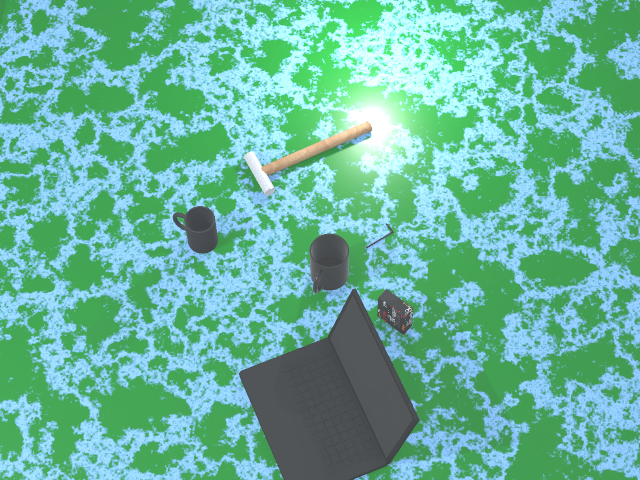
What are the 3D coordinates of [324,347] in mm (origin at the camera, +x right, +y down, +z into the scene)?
(10, 229, 3108)

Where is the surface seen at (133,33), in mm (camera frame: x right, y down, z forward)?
(-452, -501, 3532)

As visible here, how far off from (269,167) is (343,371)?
527mm

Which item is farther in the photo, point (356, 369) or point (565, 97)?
point (565, 97)

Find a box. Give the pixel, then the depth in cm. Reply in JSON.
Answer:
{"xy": [395, 311], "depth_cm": 307.0}

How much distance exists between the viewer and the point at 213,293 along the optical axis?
3187mm

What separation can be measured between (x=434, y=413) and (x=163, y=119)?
957 mm

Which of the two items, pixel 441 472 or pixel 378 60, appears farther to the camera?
pixel 378 60

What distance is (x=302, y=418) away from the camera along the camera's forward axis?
9.940ft

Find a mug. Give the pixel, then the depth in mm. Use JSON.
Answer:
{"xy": [329, 262], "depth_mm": 3217}

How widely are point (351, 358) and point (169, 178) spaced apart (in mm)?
637

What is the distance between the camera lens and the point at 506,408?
120.06 inches

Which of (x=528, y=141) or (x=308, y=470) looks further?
(x=528, y=141)

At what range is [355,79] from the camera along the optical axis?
346.0cm

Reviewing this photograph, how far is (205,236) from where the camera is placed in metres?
3.17

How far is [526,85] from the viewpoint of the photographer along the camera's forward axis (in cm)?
344.8

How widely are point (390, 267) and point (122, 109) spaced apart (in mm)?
751

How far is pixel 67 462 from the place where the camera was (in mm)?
3000

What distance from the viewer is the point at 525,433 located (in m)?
3.02
